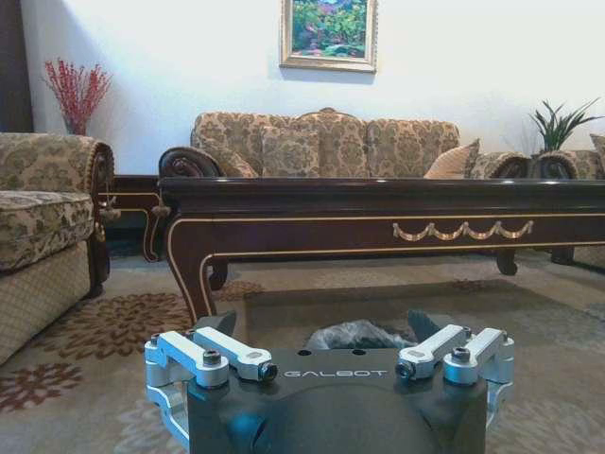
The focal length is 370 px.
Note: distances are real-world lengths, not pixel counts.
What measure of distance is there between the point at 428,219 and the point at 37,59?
9.886 feet

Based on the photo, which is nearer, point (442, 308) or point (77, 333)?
point (77, 333)

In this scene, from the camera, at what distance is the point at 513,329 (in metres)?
1.288

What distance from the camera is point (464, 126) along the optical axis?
329.8cm

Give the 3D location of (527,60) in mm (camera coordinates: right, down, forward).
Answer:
(2004, -1541, 3311)

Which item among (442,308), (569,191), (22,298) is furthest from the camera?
(442,308)

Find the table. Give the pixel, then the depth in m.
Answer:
(379, 222), 1.055 m

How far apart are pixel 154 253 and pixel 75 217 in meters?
1.039

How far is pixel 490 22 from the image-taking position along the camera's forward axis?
3200mm

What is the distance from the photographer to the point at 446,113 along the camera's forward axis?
10.663ft

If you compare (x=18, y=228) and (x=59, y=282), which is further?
(x=59, y=282)

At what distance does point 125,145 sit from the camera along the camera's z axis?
2.830 m

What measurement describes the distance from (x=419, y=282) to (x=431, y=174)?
1.195m

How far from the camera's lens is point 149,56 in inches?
109.19

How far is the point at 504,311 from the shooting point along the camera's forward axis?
57.25 inches

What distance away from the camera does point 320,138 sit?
9.142 ft

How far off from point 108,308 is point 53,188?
502 millimetres

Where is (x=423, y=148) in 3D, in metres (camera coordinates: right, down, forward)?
(0.931, -0.654, 2.895)
